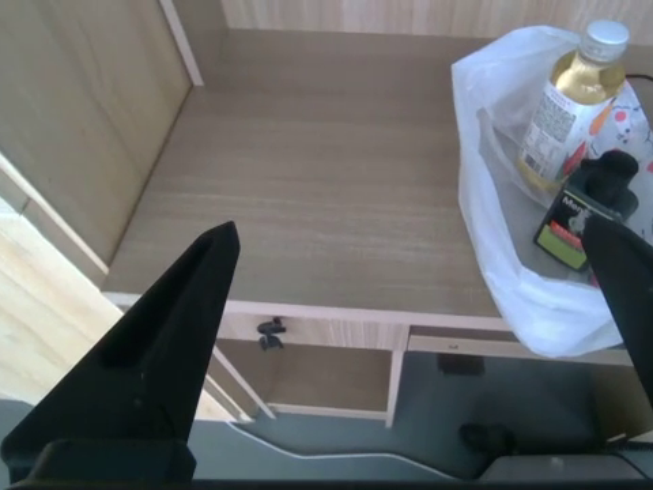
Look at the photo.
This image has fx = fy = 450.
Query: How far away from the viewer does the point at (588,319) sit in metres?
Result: 0.344 metres
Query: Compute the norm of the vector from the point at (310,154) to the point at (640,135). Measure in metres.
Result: 0.371 metres
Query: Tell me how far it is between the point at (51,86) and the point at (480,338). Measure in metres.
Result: 0.486 metres
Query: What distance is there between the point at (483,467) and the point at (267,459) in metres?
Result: 0.482 metres
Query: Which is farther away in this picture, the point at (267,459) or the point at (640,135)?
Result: the point at (267,459)
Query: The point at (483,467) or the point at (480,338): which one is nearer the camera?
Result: the point at (480,338)
